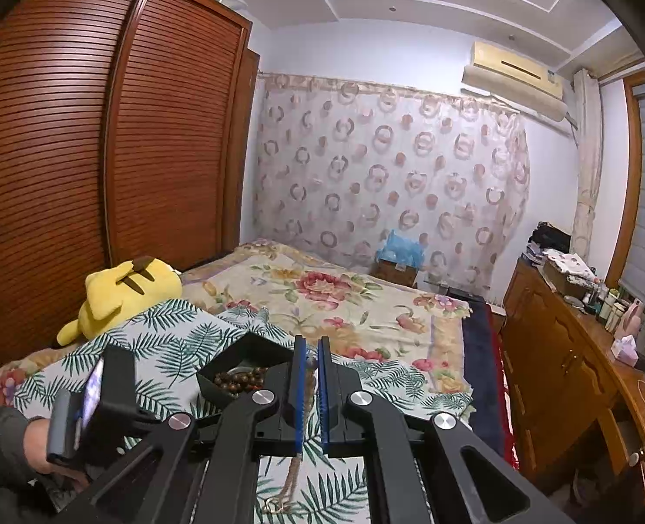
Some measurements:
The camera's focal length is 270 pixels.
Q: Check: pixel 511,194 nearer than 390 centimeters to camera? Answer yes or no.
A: Yes
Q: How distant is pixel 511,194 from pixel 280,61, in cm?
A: 224.9 centimeters
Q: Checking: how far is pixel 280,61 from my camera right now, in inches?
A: 75.9 inches
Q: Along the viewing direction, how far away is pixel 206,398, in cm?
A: 33.1 centimeters
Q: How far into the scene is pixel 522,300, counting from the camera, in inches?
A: 60.6 inches
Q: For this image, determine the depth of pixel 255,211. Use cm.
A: 246.2 centimeters
